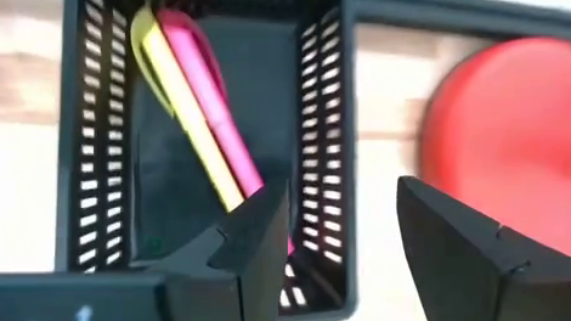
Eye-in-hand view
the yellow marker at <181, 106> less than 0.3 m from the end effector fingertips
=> Yep
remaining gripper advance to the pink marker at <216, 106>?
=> 8.8 cm
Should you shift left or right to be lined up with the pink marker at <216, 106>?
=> Left
